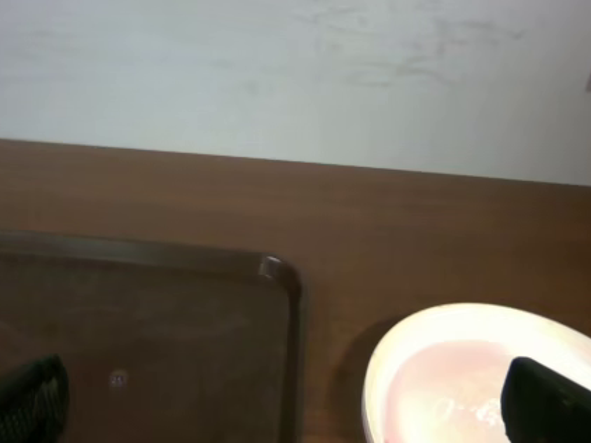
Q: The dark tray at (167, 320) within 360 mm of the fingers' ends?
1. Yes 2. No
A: 1
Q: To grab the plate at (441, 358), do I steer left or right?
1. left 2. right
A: 2
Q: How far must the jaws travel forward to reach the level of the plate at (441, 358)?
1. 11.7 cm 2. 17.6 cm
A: 2
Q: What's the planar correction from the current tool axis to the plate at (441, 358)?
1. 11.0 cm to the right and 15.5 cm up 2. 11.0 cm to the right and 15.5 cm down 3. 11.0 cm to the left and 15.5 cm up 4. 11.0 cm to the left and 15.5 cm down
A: 2
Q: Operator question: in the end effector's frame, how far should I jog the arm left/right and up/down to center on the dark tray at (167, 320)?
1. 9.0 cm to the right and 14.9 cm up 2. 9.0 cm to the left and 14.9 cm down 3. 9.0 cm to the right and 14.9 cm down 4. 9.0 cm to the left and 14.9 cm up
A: 2
